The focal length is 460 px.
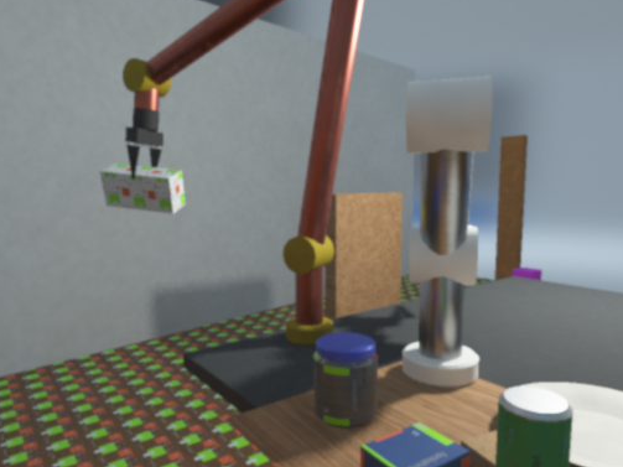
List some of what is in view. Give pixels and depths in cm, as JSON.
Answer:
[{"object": "jar", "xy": [346, 379], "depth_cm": 55.6}, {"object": "box", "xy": [414, 463], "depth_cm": 44.4}]

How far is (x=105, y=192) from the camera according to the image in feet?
3.585

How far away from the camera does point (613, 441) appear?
52.6 centimetres

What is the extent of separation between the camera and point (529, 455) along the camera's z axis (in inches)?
13.27

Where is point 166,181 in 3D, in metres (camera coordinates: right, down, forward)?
(-0.330, -0.118, 1.045)

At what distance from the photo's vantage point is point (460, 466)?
459 mm

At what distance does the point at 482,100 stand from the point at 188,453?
1861mm

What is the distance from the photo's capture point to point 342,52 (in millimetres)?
808

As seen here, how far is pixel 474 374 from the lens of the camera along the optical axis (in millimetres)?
698

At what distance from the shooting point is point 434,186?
617 mm

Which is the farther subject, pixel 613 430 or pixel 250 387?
pixel 250 387

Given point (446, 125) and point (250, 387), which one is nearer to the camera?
point (446, 125)

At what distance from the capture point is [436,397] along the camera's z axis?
65.2 cm

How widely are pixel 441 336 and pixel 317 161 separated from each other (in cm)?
37.5

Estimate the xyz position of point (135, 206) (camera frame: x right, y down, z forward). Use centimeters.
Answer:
(-41.9, -6.5, 109.1)

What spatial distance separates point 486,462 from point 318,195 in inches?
20.62

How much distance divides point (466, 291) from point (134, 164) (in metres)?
0.952
